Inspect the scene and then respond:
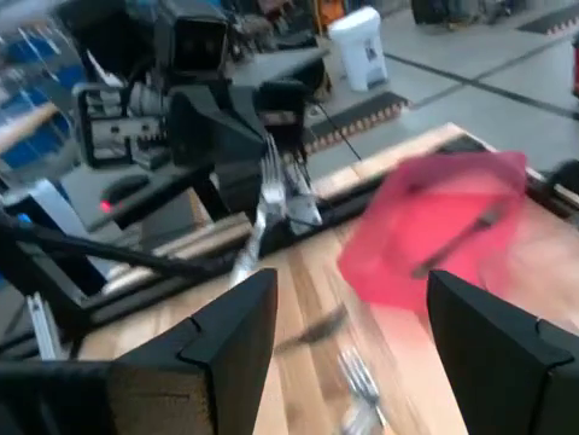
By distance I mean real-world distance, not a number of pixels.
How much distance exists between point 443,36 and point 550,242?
13.906ft

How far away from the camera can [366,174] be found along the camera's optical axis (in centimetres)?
74.4

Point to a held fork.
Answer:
(267, 208)

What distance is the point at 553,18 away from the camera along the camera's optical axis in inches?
127.83

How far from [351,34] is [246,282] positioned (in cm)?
363.2

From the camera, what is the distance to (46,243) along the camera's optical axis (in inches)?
23.05

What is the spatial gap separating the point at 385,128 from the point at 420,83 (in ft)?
2.403

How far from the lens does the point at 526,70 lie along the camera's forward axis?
2.686 meters

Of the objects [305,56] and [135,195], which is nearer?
[135,195]

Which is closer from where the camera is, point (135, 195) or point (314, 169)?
point (135, 195)

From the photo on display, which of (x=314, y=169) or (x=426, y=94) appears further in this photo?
(x=426, y=94)

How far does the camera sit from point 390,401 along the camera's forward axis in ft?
1.244

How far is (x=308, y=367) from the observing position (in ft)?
1.478

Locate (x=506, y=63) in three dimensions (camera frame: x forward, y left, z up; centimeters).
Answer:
(292.8, -169.5, 120.5)

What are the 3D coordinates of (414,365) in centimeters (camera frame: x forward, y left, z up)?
(40.0, -13.2, -15.5)

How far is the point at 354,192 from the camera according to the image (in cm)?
68.2

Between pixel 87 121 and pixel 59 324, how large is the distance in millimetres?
502

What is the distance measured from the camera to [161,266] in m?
0.644
